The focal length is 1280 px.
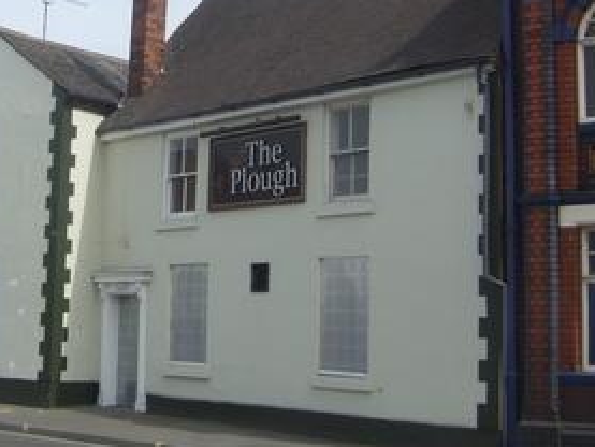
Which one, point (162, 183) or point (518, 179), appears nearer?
point (518, 179)

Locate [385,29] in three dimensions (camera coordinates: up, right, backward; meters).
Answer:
(3.24, 1.47, -21.41)

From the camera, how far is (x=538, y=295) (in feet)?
58.2

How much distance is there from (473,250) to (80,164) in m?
9.48

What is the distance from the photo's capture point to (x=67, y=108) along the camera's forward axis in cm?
2484

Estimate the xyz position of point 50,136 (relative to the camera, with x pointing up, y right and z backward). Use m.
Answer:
(1.70, -4.87, -24.98)

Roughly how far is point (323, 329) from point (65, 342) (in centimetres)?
627

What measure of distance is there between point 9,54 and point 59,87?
201cm

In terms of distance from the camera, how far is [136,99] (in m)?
25.7

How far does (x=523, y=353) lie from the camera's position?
17.9m

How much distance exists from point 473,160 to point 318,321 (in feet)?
12.7

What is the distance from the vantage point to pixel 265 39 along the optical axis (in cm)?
2430

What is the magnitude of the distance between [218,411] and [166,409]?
1371 mm

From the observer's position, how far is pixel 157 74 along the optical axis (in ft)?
85.8

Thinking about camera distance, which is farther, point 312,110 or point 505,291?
point 312,110

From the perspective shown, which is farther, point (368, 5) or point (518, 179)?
point (368, 5)

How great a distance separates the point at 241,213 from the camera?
2239 centimetres

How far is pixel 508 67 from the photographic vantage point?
18440 mm

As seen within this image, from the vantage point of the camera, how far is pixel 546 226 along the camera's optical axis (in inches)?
700

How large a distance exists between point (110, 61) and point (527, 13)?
517 inches

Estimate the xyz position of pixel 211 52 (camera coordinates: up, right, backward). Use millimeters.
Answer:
(3408, -1710, -25444)
